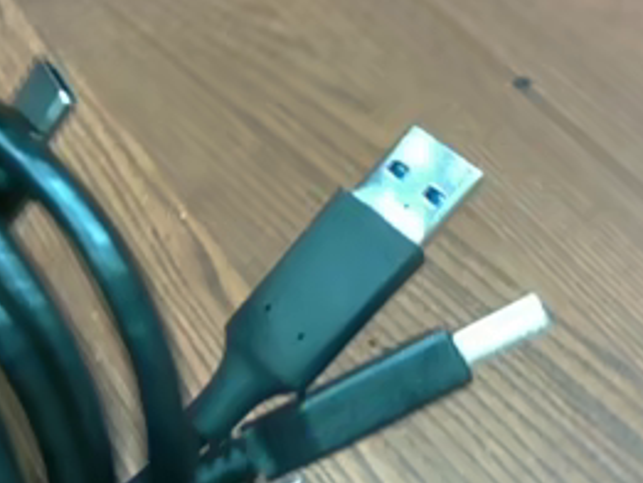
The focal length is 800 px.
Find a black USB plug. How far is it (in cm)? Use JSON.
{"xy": [355, 255], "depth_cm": 10.6}
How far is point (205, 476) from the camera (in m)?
0.10
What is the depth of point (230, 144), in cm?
38.9
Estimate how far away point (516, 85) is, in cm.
43.3
